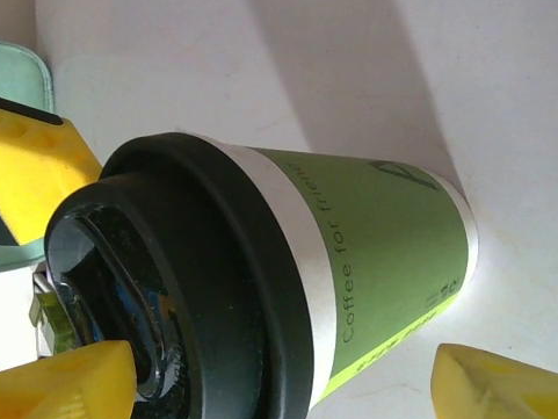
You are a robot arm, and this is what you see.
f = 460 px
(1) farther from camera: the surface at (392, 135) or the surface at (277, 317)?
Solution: The surface at (392, 135)
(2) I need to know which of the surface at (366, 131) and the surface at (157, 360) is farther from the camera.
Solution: The surface at (366, 131)
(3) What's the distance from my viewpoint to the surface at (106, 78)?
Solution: 16.6 in
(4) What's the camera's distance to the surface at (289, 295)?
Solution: 3.7 in
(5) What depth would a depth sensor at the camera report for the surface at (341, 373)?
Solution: 4.4 in
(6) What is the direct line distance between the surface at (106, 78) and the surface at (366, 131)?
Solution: 12.0 in
